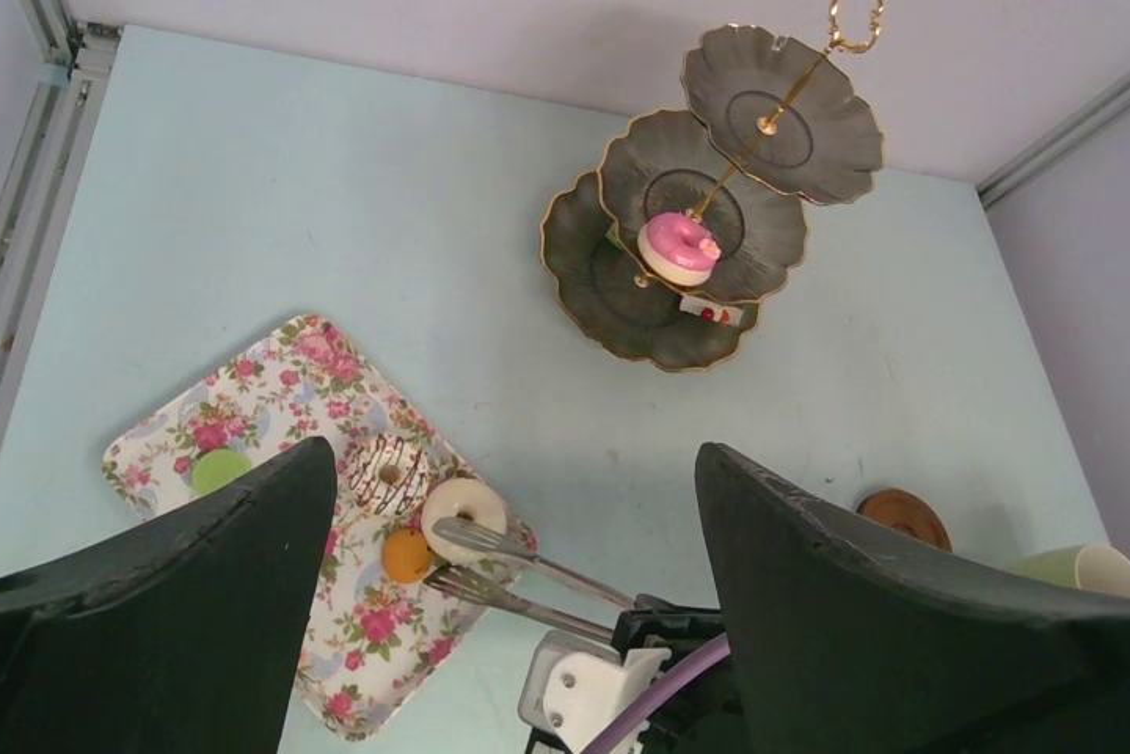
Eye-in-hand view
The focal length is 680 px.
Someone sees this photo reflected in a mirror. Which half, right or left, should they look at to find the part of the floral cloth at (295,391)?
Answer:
right
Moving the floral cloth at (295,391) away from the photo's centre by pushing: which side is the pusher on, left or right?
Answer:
right
